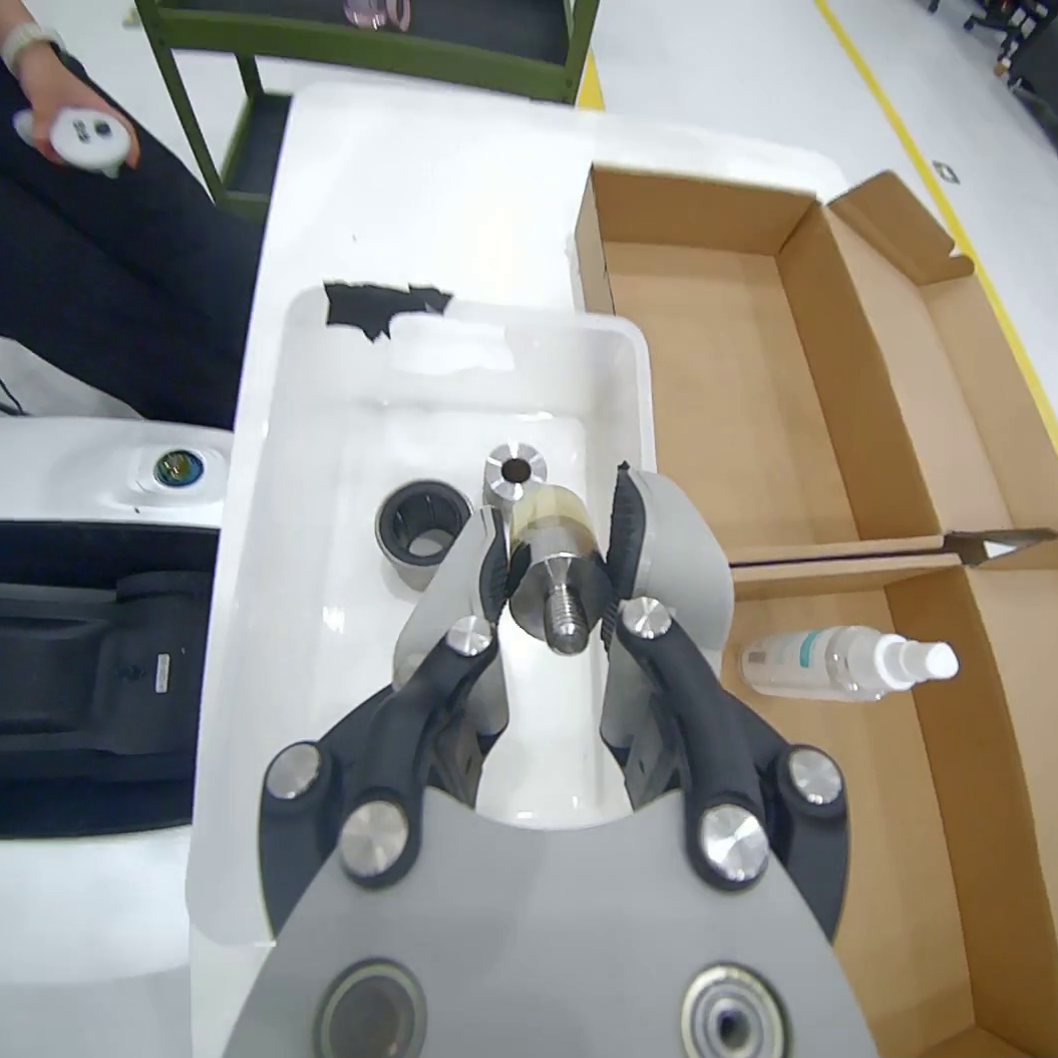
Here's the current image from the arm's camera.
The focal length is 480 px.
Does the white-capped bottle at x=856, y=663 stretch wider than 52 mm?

nope

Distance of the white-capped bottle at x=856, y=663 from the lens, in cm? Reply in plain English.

From the viewpoint of this photo, the white-capped bottle at x=856, y=663 is 23.3 cm away.

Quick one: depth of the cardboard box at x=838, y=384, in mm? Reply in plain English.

The cardboard box at x=838, y=384 is at a depth of 398 mm.

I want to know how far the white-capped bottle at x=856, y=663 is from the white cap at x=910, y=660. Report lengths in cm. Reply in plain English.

The straight-line distance between the white-capped bottle at x=856, y=663 and the white cap at x=910, y=660 is 2.6 cm.

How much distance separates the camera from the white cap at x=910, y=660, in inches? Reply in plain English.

The camera is separated from the white cap at x=910, y=660 by 8.3 in.

